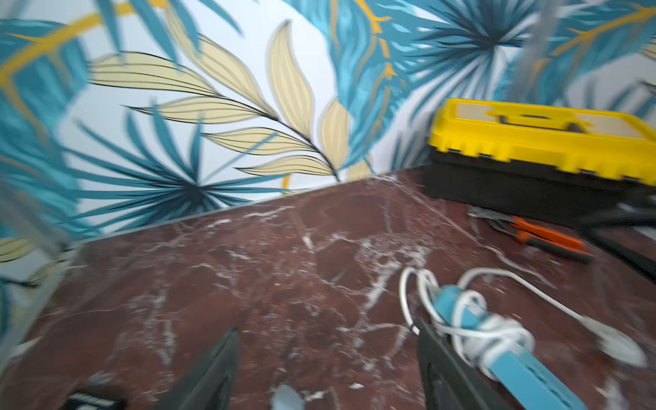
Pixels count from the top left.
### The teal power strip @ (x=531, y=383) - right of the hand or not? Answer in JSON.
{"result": true}

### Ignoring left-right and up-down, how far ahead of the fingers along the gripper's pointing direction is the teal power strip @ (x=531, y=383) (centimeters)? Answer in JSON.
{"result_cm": 6.6}

